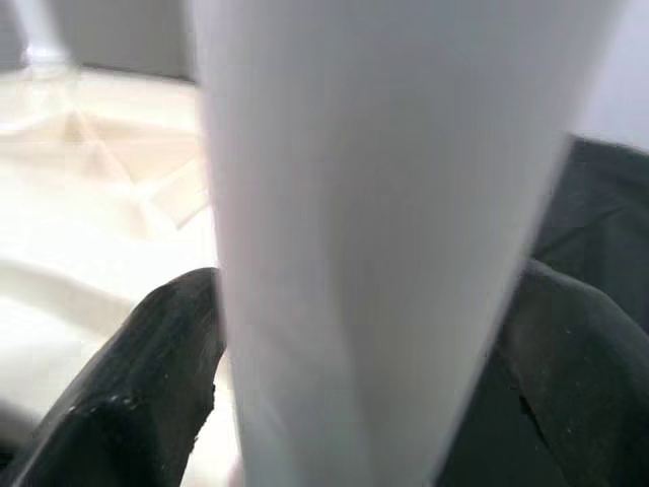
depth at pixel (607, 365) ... 6.2 cm
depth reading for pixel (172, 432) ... 6.3 cm
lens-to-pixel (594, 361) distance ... 6.4 cm
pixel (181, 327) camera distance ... 6.8 cm
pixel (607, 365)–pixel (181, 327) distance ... 6.7 cm
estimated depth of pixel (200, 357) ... 7.1 cm
